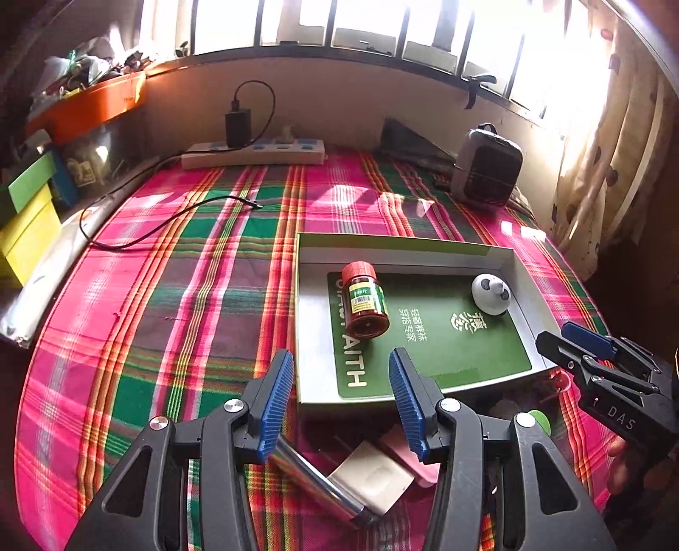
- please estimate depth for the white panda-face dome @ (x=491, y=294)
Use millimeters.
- around 224 millimeters
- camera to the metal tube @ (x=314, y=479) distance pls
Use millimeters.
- around 112 millimeters
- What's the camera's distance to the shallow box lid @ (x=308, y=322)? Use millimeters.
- around 200 millimeters
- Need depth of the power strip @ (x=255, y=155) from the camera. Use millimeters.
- around 381 millimeters
